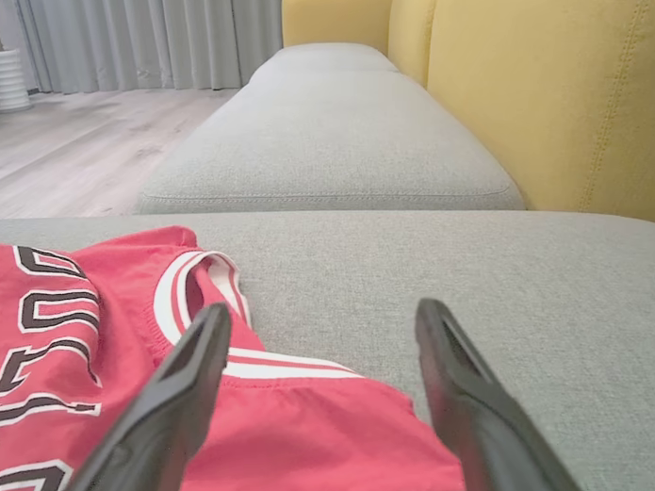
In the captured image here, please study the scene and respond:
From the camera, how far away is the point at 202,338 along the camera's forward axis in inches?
3.68

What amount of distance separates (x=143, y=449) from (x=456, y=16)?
133.4cm

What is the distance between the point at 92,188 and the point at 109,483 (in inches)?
71.64

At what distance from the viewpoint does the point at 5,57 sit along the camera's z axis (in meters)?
2.883

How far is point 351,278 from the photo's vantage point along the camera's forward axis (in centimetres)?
32.5

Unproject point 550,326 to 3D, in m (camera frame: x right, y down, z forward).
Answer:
(0.135, 0.049, 0.280)

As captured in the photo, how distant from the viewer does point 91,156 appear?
2.033m

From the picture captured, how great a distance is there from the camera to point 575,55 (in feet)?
1.928

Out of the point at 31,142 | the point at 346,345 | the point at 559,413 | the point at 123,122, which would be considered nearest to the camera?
the point at 559,413

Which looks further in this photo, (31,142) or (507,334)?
(31,142)

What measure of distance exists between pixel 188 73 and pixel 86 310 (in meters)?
3.838

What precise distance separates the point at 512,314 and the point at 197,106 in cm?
306.8

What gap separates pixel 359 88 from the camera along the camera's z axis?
46.06 inches

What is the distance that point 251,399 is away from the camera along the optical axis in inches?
7.56

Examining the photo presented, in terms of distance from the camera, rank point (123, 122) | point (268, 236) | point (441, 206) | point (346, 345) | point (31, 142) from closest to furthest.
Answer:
1. point (346, 345)
2. point (268, 236)
3. point (441, 206)
4. point (31, 142)
5. point (123, 122)

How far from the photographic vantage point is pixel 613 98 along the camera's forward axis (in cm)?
53.9

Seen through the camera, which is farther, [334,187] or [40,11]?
[40,11]

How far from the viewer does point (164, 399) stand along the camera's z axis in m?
0.078

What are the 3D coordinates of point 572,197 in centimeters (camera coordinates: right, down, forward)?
(31.3, -6.1, 60.3)

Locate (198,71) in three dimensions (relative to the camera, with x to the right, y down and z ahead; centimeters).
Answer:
(-99.9, -134.5, 365.6)

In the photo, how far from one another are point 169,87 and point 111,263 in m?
3.817

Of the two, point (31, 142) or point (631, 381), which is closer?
point (631, 381)

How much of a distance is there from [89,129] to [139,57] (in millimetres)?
1383
